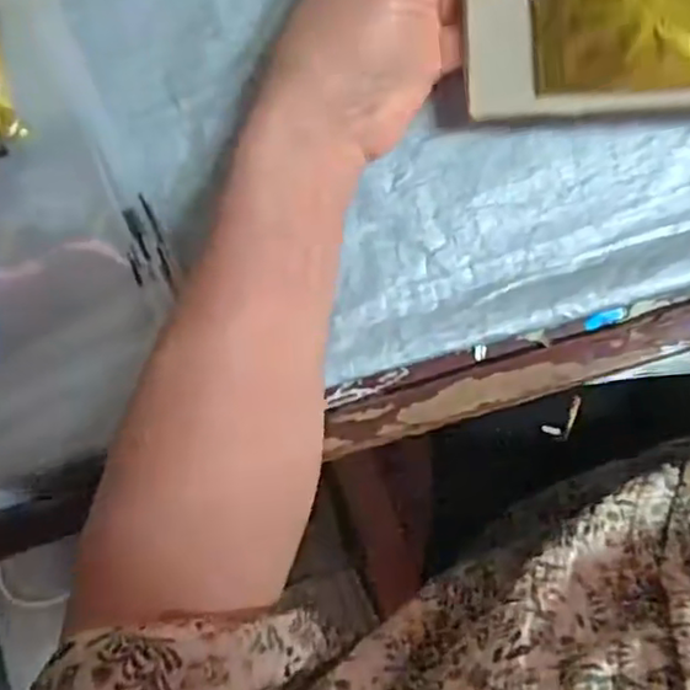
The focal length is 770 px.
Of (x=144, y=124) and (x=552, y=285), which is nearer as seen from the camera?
(x=552, y=285)

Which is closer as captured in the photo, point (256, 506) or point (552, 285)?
point (256, 506)

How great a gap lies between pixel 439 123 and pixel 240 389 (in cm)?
17.1

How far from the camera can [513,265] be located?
14.53 inches

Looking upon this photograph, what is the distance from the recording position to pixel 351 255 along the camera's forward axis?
0.383 m

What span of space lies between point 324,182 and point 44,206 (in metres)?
0.164

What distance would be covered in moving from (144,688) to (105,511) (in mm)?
72

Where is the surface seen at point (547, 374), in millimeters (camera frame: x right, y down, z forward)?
(96, 13, 356)

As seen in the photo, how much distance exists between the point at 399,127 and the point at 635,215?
12.5 centimetres

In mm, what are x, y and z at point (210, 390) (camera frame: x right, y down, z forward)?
(-53, 17, 311)

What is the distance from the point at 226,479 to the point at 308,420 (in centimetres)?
4.2

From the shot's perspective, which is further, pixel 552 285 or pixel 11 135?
pixel 11 135

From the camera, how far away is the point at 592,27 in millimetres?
314

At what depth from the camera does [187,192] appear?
0.396m

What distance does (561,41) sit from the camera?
319 millimetres

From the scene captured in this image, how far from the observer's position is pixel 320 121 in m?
0.298

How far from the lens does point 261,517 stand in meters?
0.327

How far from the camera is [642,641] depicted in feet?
0.870

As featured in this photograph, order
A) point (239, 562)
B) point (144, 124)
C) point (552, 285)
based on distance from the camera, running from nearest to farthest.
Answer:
1. point (239, 562)
2. point (552, 285)
3. point (144, 124)

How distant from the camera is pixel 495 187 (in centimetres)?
37.3

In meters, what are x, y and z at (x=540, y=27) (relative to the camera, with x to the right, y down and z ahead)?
(0.084, -0.137, 0.320)

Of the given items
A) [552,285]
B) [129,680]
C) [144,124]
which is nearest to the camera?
[129,680]

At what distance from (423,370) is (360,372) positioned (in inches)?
1.36
